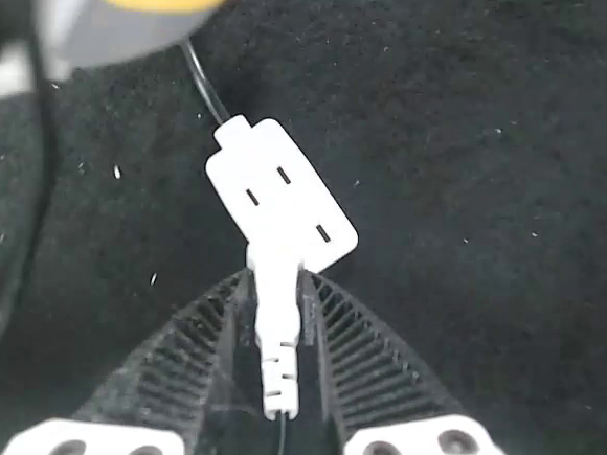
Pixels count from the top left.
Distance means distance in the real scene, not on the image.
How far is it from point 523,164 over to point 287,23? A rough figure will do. 4 inches
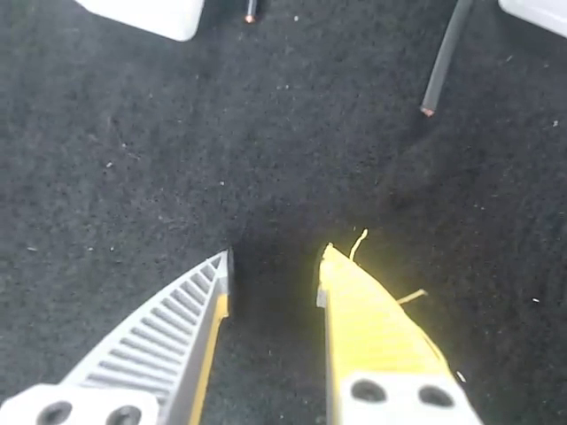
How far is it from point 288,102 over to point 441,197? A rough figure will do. 2 inches
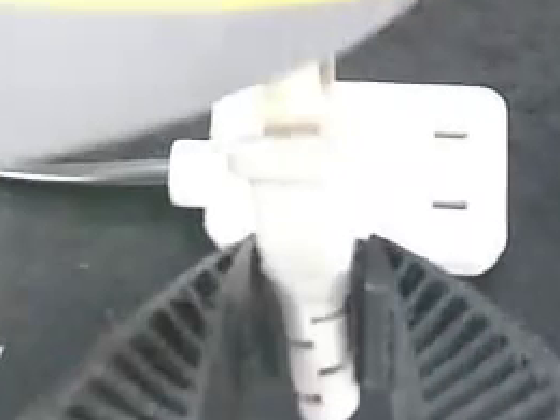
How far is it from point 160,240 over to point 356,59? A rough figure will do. 2 inches
